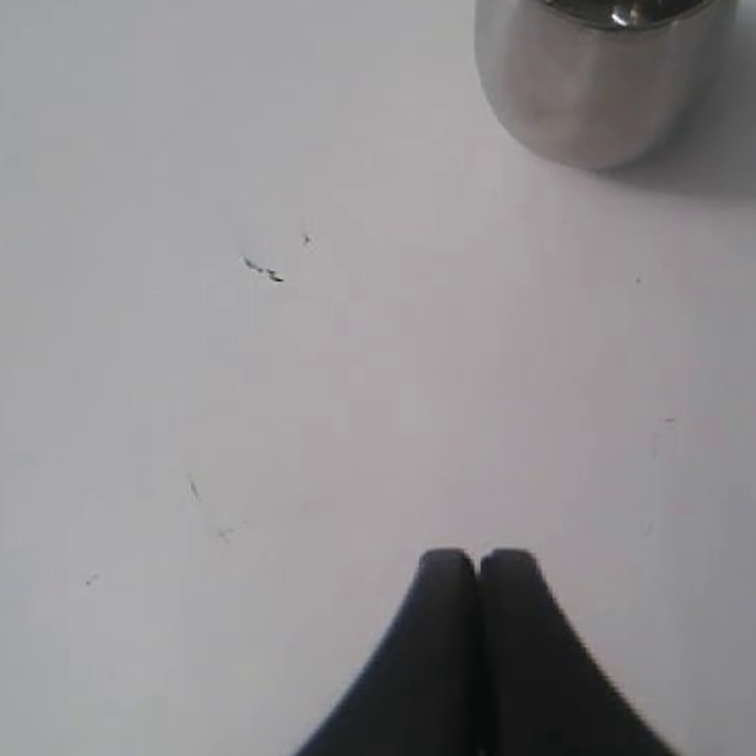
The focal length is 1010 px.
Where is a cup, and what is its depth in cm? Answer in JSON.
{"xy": [609, 5], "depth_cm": 32.5}
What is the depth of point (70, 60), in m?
0.345
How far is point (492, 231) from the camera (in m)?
0.322
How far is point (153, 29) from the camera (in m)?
0.351
